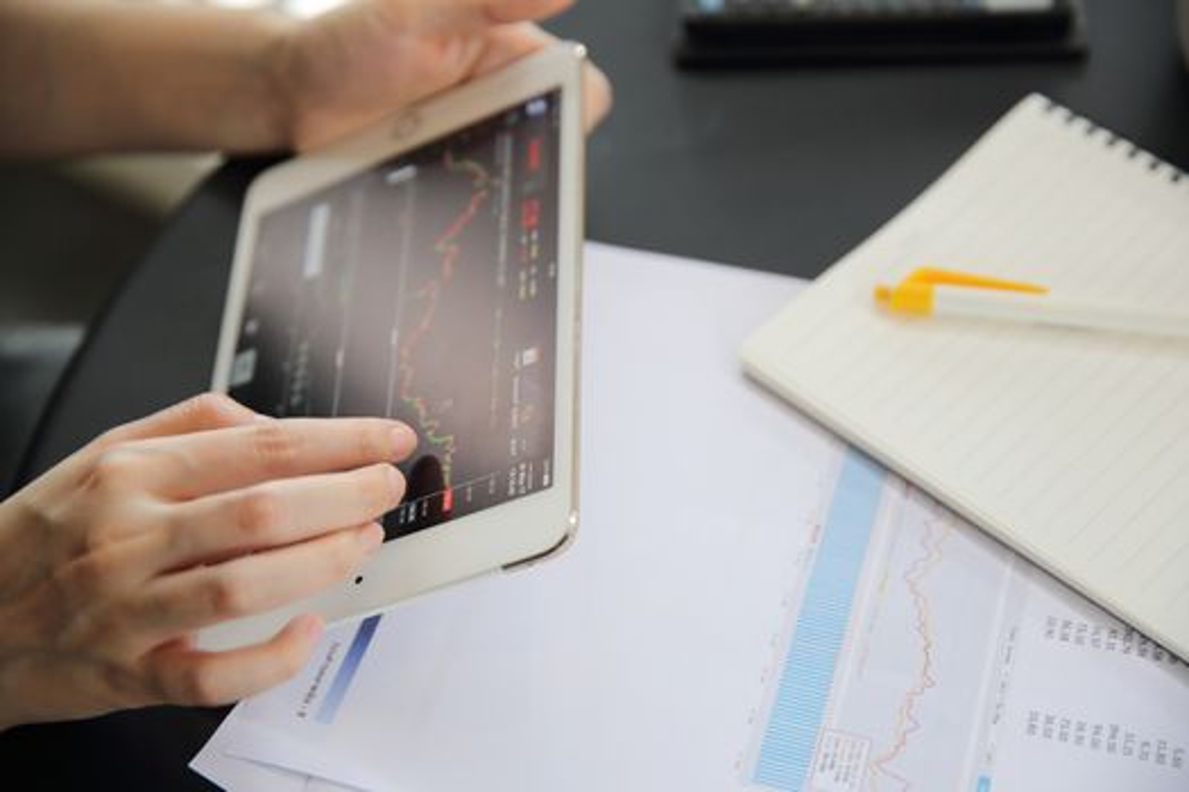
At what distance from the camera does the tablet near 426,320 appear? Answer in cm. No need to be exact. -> 61 centimetres
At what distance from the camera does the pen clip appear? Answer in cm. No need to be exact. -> 61 centimetres
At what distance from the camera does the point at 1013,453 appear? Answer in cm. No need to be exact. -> 58 centimetres
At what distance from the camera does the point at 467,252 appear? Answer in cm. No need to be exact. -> 62 centimetres
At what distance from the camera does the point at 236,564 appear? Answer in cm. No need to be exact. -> 52 centimetres
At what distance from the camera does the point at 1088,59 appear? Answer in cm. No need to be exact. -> 66 centimetres
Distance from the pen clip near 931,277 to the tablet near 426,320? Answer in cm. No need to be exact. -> 17 centimetres
